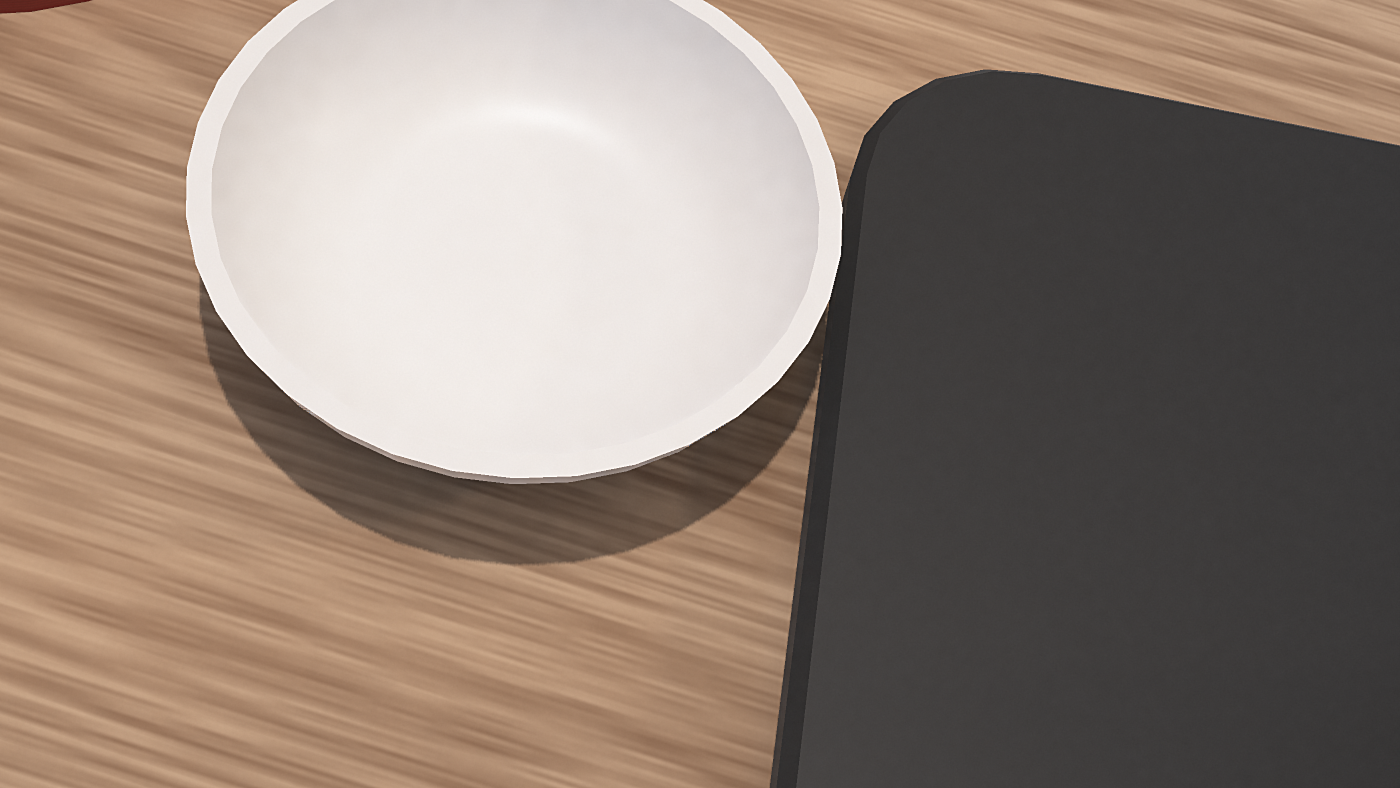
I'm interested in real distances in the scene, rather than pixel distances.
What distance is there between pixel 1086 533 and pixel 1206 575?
0.016 metres

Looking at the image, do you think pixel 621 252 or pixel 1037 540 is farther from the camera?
pixel 621 252

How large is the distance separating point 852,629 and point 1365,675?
2.52 inches

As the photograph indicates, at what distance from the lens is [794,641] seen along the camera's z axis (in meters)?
0.235

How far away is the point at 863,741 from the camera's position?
228 millimetres

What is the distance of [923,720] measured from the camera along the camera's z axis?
23.1 centimetres

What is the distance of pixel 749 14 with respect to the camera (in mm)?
295

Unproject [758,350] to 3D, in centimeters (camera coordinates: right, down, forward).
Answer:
(0.7, -0.5, 24.7)

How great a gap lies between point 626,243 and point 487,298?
0.82 inches

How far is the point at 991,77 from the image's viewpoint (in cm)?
28.2

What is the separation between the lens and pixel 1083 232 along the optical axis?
27.0cm

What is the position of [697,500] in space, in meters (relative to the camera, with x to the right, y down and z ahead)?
(0.000, 0.014, 0.252)

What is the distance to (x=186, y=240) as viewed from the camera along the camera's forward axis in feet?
0.857

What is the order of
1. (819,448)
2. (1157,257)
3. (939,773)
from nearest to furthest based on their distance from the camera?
(939,773)
(819,448)
(1157,257)

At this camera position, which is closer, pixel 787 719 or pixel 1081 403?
pixel 787 719

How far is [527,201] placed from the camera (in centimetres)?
26.7

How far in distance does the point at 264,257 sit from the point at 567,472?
5.2 centimetres

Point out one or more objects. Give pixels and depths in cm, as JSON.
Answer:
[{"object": "bowl", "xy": [514, 226], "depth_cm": 26.5}]
